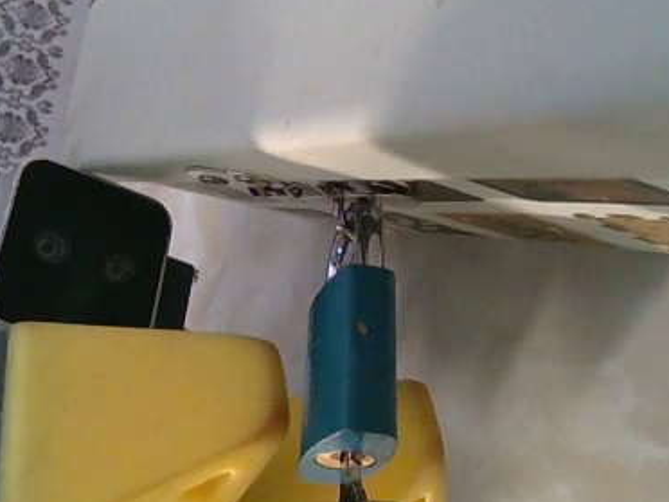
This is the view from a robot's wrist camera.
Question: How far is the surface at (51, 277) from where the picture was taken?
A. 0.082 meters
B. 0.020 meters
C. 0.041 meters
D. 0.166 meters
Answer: D

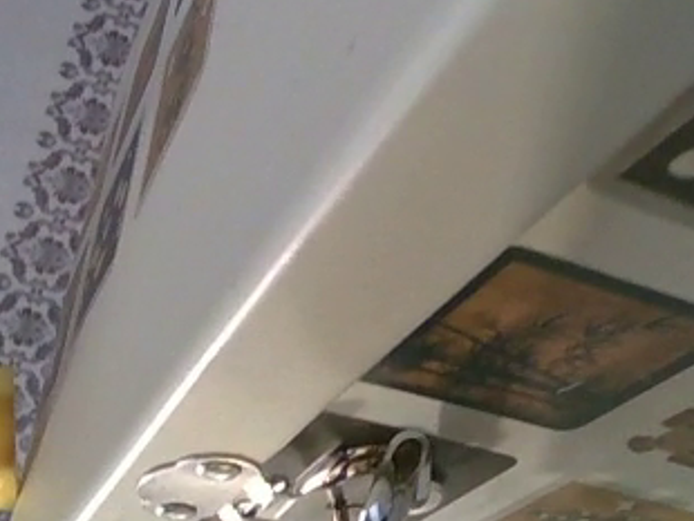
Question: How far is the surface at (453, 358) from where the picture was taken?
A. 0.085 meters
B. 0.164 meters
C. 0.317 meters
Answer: A

